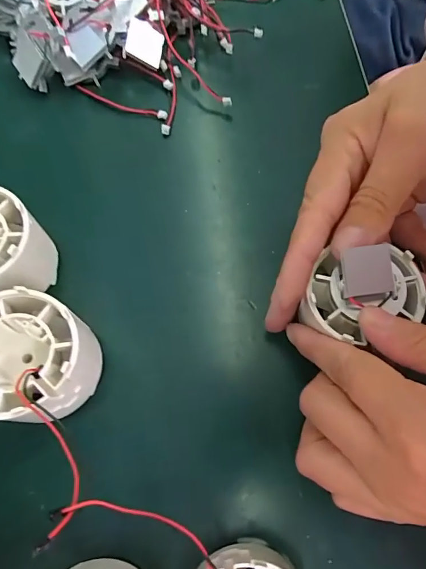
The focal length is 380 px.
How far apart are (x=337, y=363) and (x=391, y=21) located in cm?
50.3

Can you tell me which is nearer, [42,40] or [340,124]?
[340,124]

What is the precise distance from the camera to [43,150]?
253 millimetres

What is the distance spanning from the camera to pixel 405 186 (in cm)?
15.0

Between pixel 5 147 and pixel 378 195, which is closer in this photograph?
pixel 378 195

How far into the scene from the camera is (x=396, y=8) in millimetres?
485

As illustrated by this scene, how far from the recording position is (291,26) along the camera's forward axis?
291 millimetres

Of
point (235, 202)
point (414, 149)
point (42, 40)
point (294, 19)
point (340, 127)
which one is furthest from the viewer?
point (294, 19)

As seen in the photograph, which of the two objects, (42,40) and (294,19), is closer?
(42,40)

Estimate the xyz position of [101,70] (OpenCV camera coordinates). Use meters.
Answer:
(-0.064, -0.129, 0.267)

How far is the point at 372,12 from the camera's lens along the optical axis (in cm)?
48.5

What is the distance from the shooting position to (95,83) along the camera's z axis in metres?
0.270

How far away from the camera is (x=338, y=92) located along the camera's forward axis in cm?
25.3

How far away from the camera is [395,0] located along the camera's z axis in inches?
19.68

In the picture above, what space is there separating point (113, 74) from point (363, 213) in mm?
198

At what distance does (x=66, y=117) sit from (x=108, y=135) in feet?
0.095

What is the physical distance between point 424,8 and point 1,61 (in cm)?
47.5

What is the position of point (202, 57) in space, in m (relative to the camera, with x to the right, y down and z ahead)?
(-0.002, -0.153, 0.289)

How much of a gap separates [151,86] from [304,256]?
17.7cm

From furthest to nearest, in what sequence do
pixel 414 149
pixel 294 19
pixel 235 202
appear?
pixel 294 19 > pixel 235 202 > pixel 414 149

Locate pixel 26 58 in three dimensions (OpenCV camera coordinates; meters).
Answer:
(-0.105, -0.128, 0.260)

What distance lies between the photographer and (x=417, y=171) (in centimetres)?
14.7

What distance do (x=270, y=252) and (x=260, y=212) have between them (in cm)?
2.6
